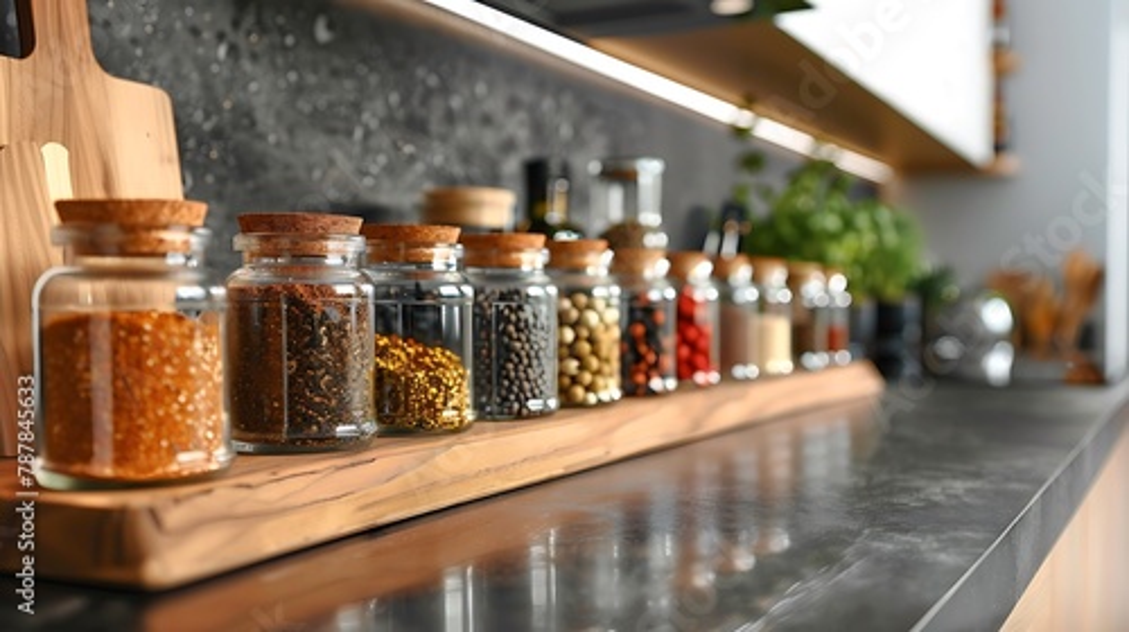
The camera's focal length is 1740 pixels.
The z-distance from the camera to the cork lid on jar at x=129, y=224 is 0.662 meters.
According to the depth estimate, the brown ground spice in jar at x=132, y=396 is 0.648 meters from the camera.
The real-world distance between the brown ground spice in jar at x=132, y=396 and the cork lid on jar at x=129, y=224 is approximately 0.066 meters.
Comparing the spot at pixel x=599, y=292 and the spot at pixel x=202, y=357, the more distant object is the spot at pixel x=599, y=292.
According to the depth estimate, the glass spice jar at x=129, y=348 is 0.650 meters from the camera.
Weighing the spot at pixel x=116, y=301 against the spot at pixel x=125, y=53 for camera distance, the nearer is the spot at pixel x=116, y=301.
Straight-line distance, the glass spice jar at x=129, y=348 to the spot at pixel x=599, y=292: 0.327 meters.
